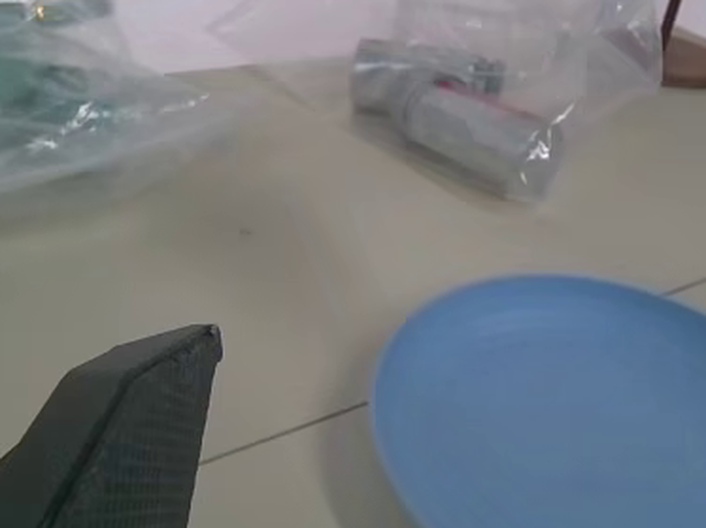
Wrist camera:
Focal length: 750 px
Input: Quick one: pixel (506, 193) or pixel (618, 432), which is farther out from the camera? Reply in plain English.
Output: I'd go with pixel (506, 193).
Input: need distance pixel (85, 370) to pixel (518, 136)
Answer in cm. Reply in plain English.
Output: I get 41.6 centimetres.
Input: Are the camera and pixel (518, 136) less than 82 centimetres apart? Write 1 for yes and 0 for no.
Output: 1
